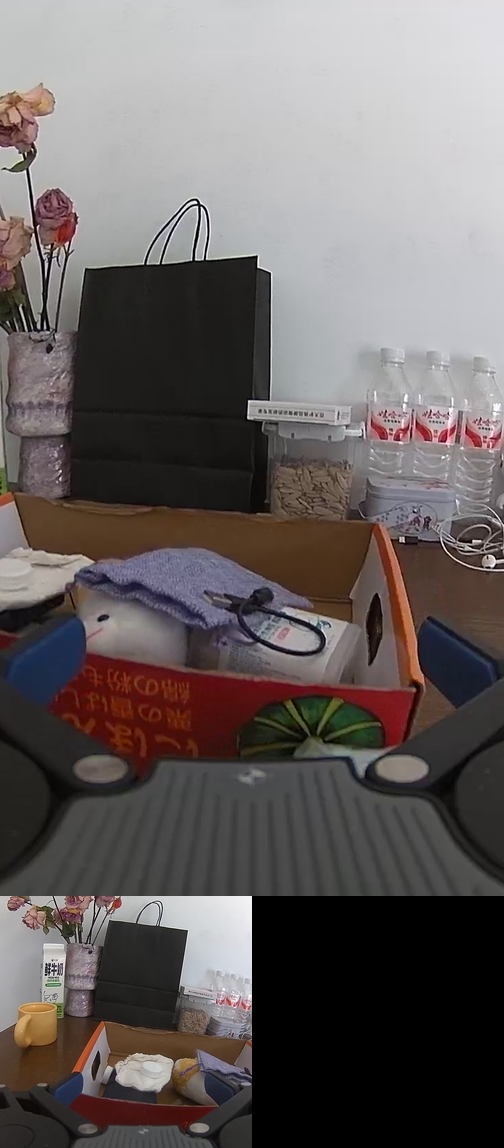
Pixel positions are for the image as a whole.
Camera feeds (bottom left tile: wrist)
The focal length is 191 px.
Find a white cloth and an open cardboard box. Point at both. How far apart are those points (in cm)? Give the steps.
White cloth: pixel (143, 1074), depth ≈ 24.6 cm
Open cardboard box: pixel (176, 1034), depth ≈ 37.6 cm
Difference across the image ≈ 8.0 cm
Depth difference = 37.6 - 24.6 = 13.0 cm
Distance = √(difference across the image² + depth difference²) = √(8.0² + 13.0²) = 15.3 cm
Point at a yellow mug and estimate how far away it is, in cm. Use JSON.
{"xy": [37, 1027], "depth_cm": 34.9}
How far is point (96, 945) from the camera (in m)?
0.540
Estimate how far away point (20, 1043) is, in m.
0.312
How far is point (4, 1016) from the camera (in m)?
0.703
